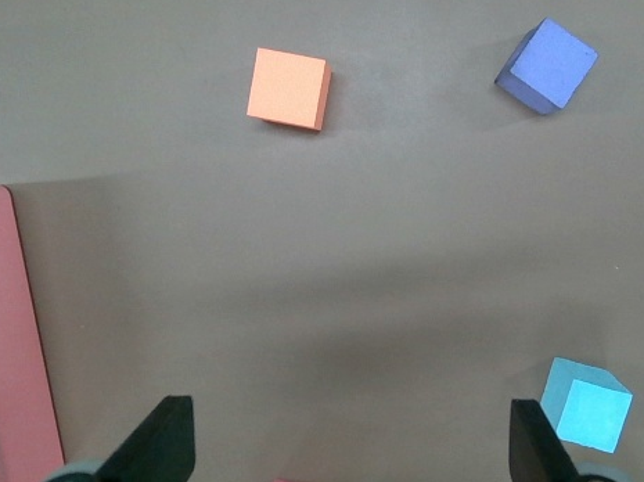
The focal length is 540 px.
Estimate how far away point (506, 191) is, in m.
0.539
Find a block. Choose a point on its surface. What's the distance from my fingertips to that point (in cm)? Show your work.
Where the fingertips would meet: at (354, 411), depth ~ 16.4 cm
Block: at (585, 402), depth ~ 50.2 cm
Forward = object depth - fingertip depth = 50.2 - 16.4 = 33.8 cm
Right of the fingertips ~ 19.6 cm
Down from the fingertips ~ 12.1 cm
Total distance = sqrt(forward**2 + right**2 + down**2) = sqrt(33.8**2 + 19.6**2 + 12.1**2) = 40.9 cm
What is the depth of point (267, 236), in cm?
53.6
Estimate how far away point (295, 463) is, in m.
0.559
